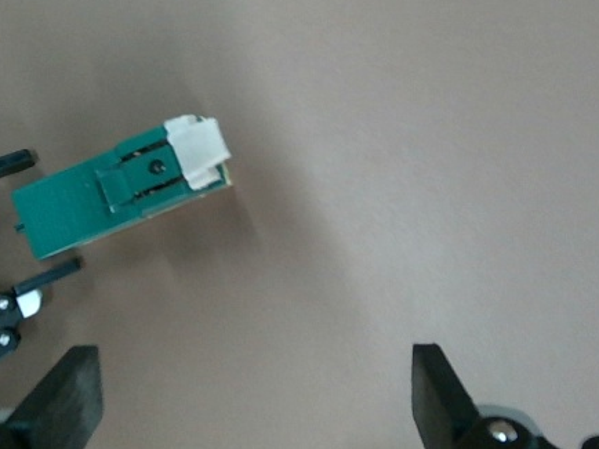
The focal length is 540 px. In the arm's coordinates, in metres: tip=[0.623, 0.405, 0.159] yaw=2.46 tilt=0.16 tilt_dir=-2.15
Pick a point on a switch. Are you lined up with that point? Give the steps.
Switch: at (120, 192)
Going straight down, the gripper lands at: (274, 276)
Error right in the image ≈ -0.085 m
Error up in the image ≈ 0.053 m
Image right, in the arm's axes = (cos(yaw), sin(yaw)) = (cos(2.46), sin(2.46)) = (-0.777, 0.630)
Image up, in the arm's axes = (-sin(yaw), cos(yaw)) = (-0.630, -0.777)
Move = error right * image right + error up * image up = -0.085 * (-0.777, 0.630) + 0.053 * (-0.630, -0.777) = (0.033, -0.095) m
New position = tip + move = (0.623, 0.405) + (0.033, -0.095) = (0.656, 0.310) m
Distance to move = sqrt(0.033^2 + (-0.095)^2) = 0.101 m
Lined up (within 0.02 m)? 0.101 >= 0.02, so no
